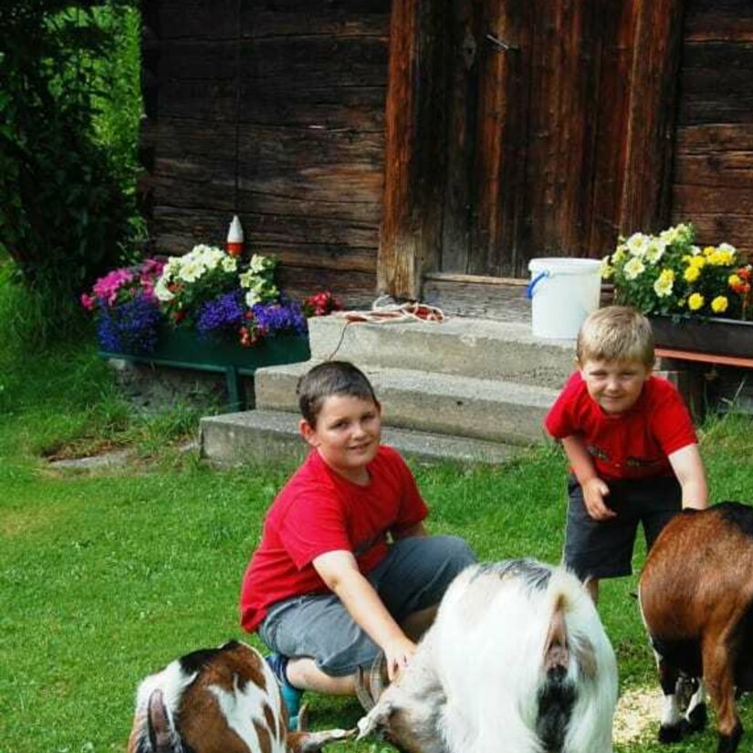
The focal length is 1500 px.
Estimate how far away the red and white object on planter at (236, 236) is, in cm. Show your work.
Edge pixels: (238, 216), (231, 256)
True span ≈ 31.5 cm
Apparent span = √((238 - 231)² + (256 - 216)²) = 41 px
Distance from the camera = focal length · true span / apparent span = 1500 · 31.5 / 41 = 1152.4 cm
